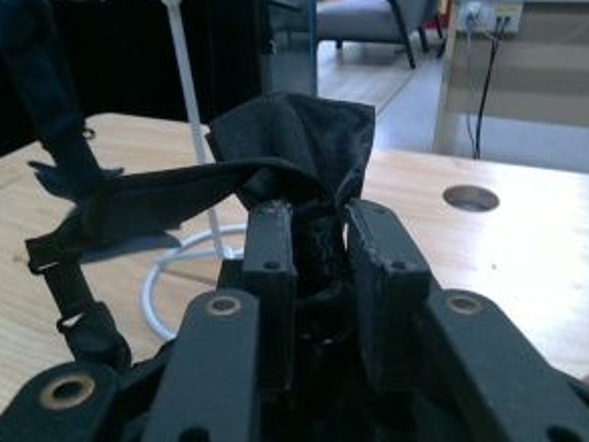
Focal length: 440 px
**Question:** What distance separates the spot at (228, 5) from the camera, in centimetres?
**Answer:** 133.1 centimetres

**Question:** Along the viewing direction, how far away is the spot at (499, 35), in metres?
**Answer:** 1.279 metres

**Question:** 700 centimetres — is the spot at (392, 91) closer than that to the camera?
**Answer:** yes

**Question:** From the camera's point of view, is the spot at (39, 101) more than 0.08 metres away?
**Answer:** yes

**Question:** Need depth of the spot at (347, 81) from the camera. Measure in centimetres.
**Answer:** 291.9 centimetres

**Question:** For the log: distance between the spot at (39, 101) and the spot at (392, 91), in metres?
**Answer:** 2.719 metres

